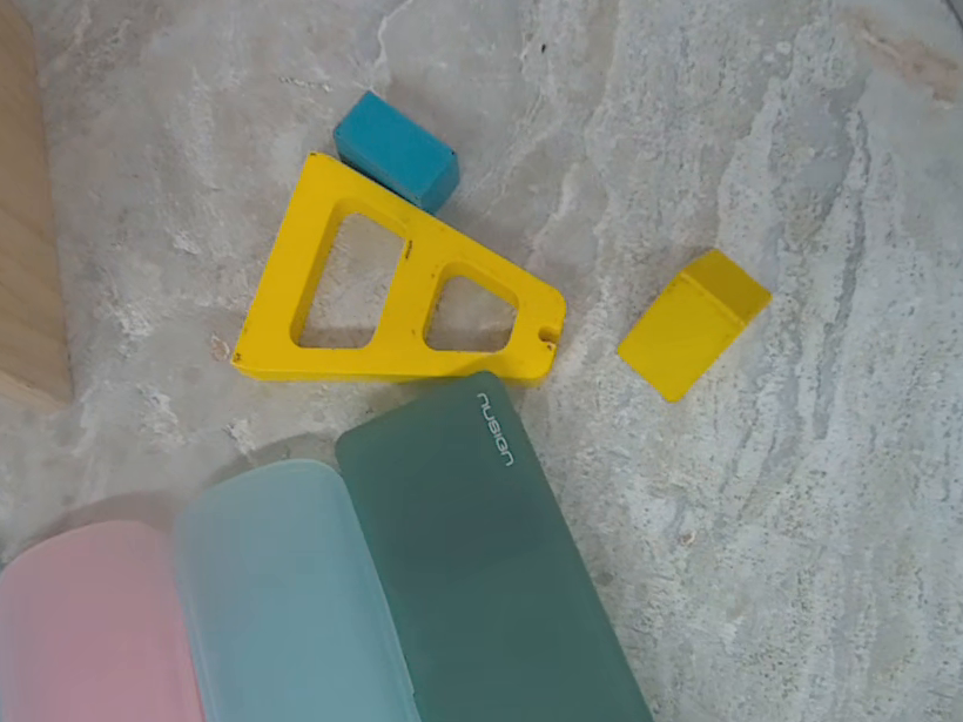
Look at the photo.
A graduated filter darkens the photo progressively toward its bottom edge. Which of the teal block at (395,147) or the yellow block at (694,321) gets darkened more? the yellow block
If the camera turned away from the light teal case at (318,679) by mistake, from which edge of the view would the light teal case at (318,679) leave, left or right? left
